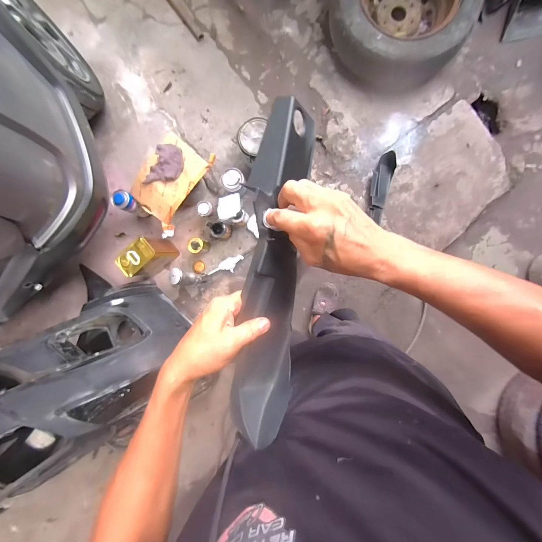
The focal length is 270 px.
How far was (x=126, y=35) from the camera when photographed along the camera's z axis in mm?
1329

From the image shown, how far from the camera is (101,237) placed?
137.9 centimetres

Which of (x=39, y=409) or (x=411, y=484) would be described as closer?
(x=411, y=484)

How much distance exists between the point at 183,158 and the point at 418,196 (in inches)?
41.06

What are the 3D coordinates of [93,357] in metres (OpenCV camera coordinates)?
(-0.697, 0.341, 1.070)

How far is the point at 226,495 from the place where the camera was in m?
0.257

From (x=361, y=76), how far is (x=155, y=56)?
3.254 ft

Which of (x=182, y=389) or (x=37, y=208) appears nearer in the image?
(x=182, y=389)

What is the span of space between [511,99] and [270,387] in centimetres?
171.2

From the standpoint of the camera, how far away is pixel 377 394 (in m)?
0.310

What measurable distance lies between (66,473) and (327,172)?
214.4 centimetres

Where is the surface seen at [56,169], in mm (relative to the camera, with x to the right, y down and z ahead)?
(-655, -312, 832)

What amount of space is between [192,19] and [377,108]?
97.3 centimetres

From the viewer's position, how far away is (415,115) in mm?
1233

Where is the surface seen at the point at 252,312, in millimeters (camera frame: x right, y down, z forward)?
(-24, 53, 349)

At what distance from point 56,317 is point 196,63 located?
1.485m

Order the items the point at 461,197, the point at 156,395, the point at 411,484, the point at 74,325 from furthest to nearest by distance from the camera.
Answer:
the point at 461,197
the point at 74,325
the point at 156,395
the point at 411,484

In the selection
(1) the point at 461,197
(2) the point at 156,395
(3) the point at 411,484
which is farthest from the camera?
(1) the point at 461,197

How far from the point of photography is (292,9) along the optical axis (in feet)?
4.136

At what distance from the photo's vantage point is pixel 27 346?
3.345ft

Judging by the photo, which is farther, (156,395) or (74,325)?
(74,325)

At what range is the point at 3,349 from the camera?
0.986 meters

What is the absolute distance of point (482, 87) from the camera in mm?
1266
